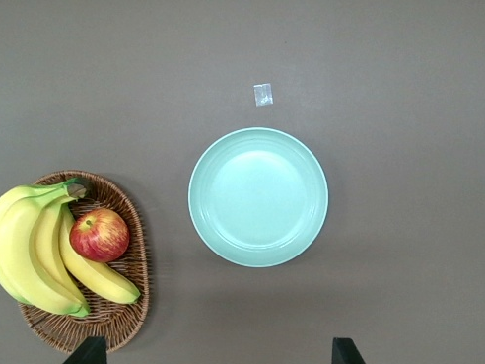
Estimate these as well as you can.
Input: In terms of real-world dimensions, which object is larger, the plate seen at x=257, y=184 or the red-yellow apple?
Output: the plate
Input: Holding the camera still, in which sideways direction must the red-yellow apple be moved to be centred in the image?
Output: right
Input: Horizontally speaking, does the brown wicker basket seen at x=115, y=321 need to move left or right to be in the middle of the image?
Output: right
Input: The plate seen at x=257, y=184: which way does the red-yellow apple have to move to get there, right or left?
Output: right
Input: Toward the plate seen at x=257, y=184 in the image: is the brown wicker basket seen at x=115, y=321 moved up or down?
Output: up
